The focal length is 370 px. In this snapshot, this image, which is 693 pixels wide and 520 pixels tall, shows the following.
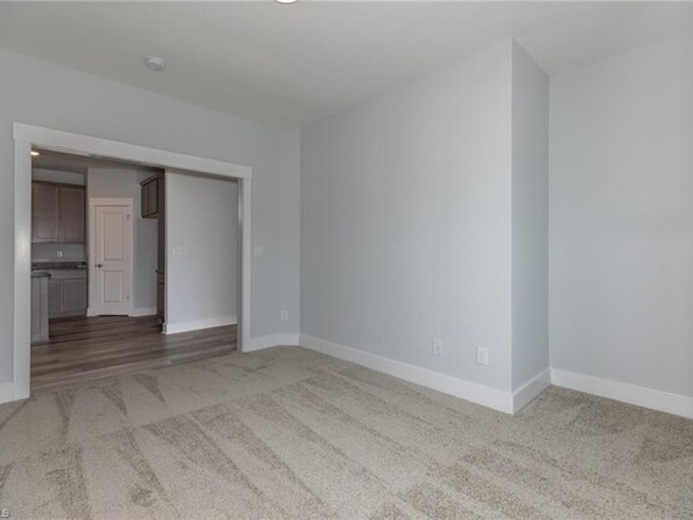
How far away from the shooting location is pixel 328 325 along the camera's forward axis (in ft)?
13.5

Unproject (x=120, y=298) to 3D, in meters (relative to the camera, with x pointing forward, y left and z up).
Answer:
(6.76, 4.14, -0.70)

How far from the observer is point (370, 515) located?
1.58 meters

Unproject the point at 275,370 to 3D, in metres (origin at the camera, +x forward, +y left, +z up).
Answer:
(3.54, 0.68, -1.06)

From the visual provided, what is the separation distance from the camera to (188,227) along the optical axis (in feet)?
18.2

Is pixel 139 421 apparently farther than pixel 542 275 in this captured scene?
No

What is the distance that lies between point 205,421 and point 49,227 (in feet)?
20.7

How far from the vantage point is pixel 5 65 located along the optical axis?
2.78m

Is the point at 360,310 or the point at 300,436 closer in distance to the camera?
the point at 300,436

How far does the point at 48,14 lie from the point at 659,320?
460cm

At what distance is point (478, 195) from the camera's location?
2.75 m

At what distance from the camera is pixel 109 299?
22.1 ft

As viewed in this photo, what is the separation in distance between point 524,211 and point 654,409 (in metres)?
1.67

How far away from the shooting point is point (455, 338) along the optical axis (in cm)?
293

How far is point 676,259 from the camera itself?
8.38 ft

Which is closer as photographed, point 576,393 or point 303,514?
point 303,514

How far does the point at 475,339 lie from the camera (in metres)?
2.80

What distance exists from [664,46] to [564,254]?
1589 millimetres

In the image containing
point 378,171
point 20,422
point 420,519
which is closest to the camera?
point 420,519

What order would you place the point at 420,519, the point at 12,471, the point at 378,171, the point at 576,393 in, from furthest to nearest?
the point at 378,171, the point at 576,393, the point at 12,471, the point at 420,519

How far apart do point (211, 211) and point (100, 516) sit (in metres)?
4.75

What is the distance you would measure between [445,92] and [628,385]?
8.68 feet

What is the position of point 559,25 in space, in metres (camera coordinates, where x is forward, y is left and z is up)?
(2.43, -1.40, 1.55)
